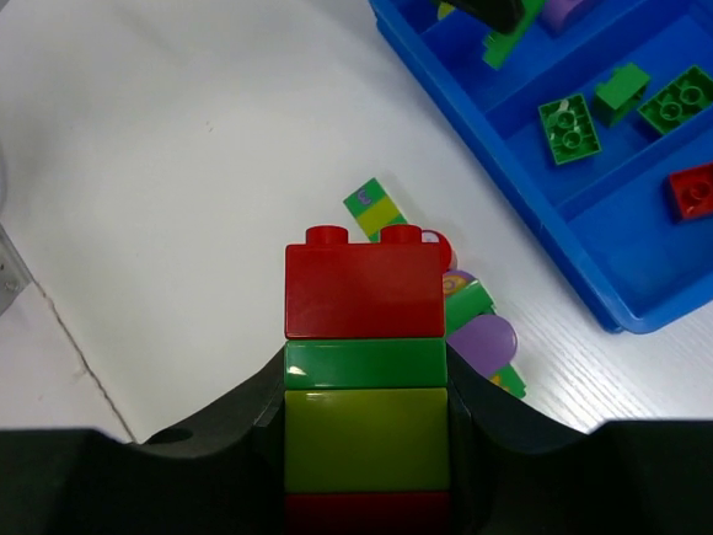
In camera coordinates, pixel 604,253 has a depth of 33.9 cm.
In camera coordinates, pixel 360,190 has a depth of 38.1 cm.
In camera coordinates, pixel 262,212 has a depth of 44.2 cm.
